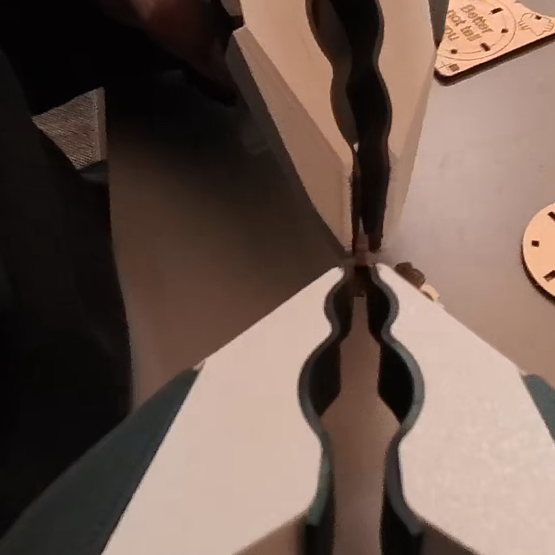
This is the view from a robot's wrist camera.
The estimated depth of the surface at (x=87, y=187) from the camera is 263 millimeters.
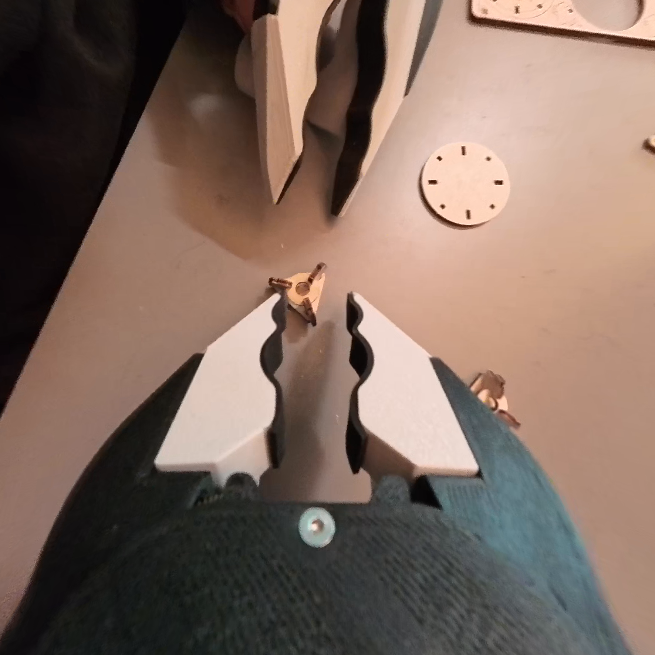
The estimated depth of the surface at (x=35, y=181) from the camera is 142 millimeters.
